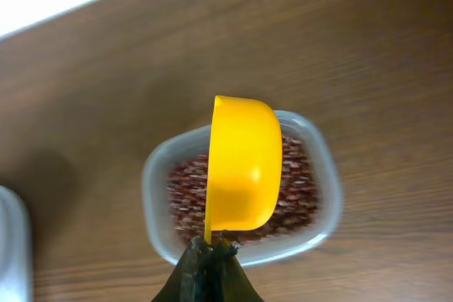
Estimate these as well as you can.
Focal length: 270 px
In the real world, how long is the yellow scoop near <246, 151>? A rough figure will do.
6 centimetres
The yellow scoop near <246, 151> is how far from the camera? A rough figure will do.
11 centimetres
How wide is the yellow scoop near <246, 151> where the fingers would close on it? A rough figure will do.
3 centimetres
